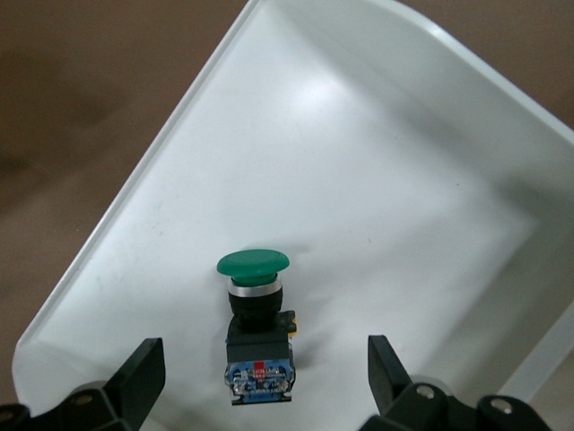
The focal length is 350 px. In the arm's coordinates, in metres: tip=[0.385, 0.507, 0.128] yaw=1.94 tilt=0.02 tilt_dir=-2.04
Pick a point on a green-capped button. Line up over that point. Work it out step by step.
Green-capped button: pixel (252, 268)
Going straight down, the gripper lands at: (267, 335)
Offset right in the picture ≈ -0.006 m
Offset up in the picture ≈ 0.034 m
Picture right, in the arm's axes = (cos(yaw), sin(yaw)) = (cos(1.94), sin(1.94)) = (-0.361, 0.933)
Picture up, in the arm's axes = (-sin(yaw), cos(yaw)) = (-0.933, -0.361)
Move = offset right × picture right + offset up × picture up = -0.006 × (-0.361, 0.933) + 0.034 × (-0.933, -0.361) = (-0.030, -0.018) m
Target = tip + move = (0.385, 0.507) + (-0.030, -0.018) = (0.355, 0.489) m
Length of the move = √((-0.030)² + (-0.018)²) = 0.035 m
Lined up already (within 0.02 m)? 0.035 ≥ 0.02, so no
